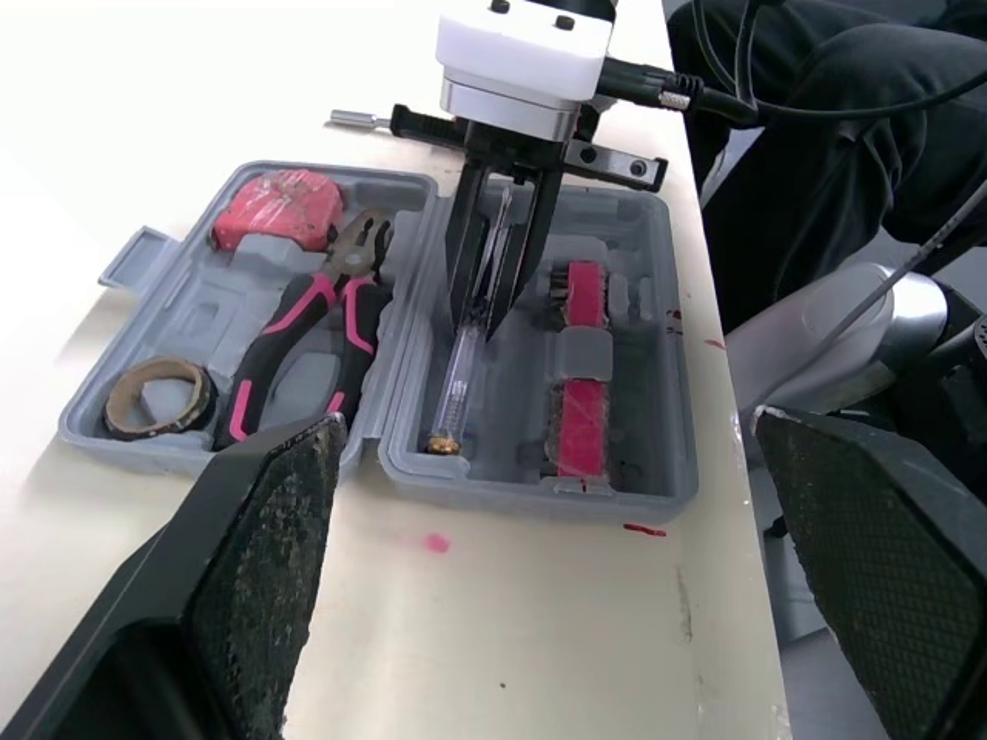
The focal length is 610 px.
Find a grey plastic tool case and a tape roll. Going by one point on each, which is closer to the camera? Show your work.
Grey plastic tool case: pixel (207, 299), depth ≈ 28.3 cm
Tape roll: pixel (162, 369), depth ≈ 24.3 cm
Depths: 24.3 < 28.3
Answer: tape roll
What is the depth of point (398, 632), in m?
0.212
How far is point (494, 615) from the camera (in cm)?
21.6
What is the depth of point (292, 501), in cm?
7.9
